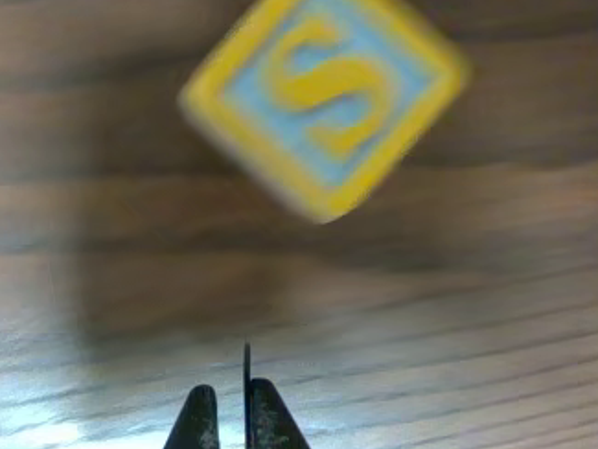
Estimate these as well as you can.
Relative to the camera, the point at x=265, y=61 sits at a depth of 8.7 cm.
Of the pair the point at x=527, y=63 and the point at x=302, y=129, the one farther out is the point at x=527, y=63.
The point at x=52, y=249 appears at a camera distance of 11.3 cm.
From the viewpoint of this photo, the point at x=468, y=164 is 12.5 cm away.
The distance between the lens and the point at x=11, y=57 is 10.9 cm.
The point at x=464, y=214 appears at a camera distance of 12.5 cm.
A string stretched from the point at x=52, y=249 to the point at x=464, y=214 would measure 8.3 cm.
